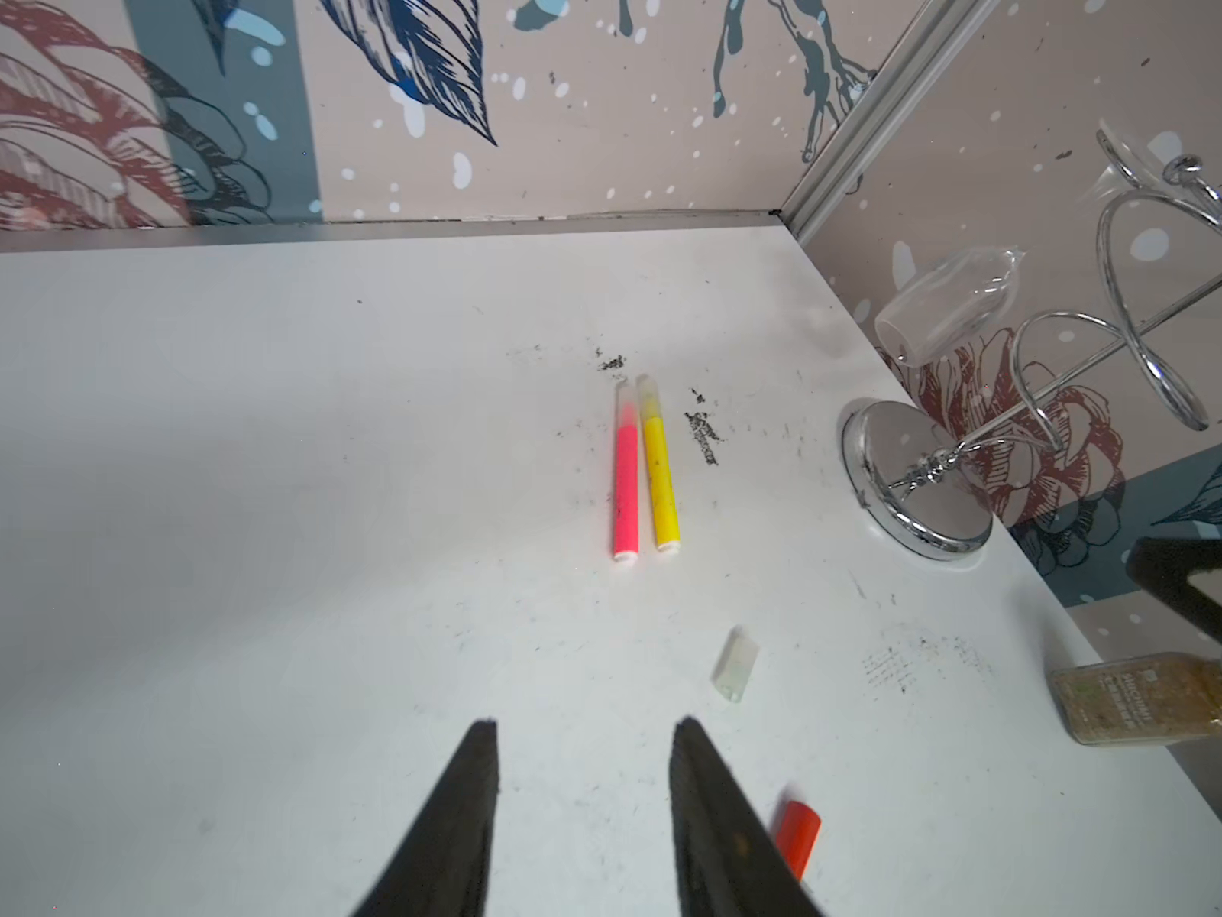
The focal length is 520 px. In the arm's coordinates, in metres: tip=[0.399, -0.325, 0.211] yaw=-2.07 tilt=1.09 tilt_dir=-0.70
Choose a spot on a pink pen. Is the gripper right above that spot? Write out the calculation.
Pink pen: pixel (628, 539)
Going straight down, the gripper lands at: (439, 785)
Gap right in the image ~ 0.099 m
Gap up in the image ~ 0.127 m
Image right, in the arm's axes = (cos(yaw), sin(yaw)) = (cos(-2.07), sin(-2.07)) = (-0.479, -0.878)
Image up, in the arm's axes = (-sin(yaw), cos(yaw)) = (0.878, -0.479)
Move = gap right * image right + gap up * image up = 0.099 * (-0.479, -0.878) + 0.127 * (0.878, -0.479) = (0.064, -0.148) m
Target = tip + move = (0.399, -0.325) + (0.064, -0.148) = (0.463, -0.473) m
Length of the move = sqrt(0.064**2 + (-0.148)**2) = 0.161 m
Lined up (within 0.02 m)? 0.161 >= 0.02, so no
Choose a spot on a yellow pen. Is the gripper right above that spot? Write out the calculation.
Yellow pen: pixel (654, 431)
Going straight down, the gripper lands at: (439, 785)
Gap right in the image ~ 0.124 m
Gap up in the image ~ 0.213 m
Image right, in the arm's axes = (cos(yaw), sin(yaw)) = (cos(-2.07), sin(-2.07)) = (-0.479, -0.878)
Image up, in the arm's axes = (-sin(yaw), cos(yaw)) = (0.878, -0.479)
Move = gap right * image right + gap up * image up = 0.124 * (-0.479, -0.878) + 0.213 * (0.878, -0.479) = (0.128, -0.211) m
Target = tip + move = (0.399, -0.325) + (0.128, -0.211) = (0.527, -0.536) m
Length of the move = sqrt(0.128**2 + (-0.211)**2) = 0.247 m
Lined up (within 0.02 m)? 0.247 >= 0.02, so no
